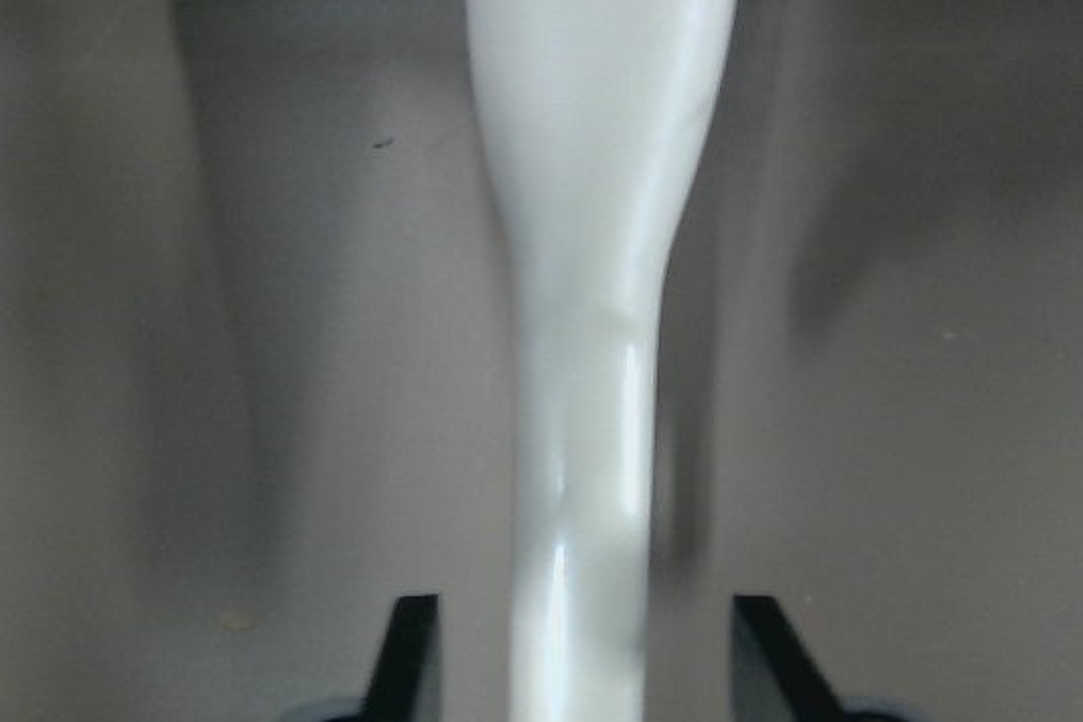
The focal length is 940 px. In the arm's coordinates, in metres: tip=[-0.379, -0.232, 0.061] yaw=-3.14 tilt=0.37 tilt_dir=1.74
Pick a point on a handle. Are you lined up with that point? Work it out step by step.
Handle: at (579, 325)
Spot straight below the gripper: (593, 628)
Gap right in the image: about -0.002 m
Gap up in the image: about 0.054 m
Image right, in the arm's axes = (cos(yaw), sin(yaw)) = (cos(-3.14), sin(-3.14)) = (-1.000, -0.002)
Image up, in the arm's axes = (-sin(yaw), cos(yaw)) = (0.002, -1.000)
Move = gap right * image right + gap up * image up = -0.002 * (-1.000, -0.002) + 0.054 * (0.002, -1.000) = (0.002, -0.054) m
Goal = tip + move = (-0.379, -0.232) + (0.002, -0.054) = (-0.377, -0.286) m
Distance to move = sqrt(0.002^2 + (-0.054)^2) = 0.054 m
Lined up (within 0.02 m)? 0.054 >= 0.02, so no
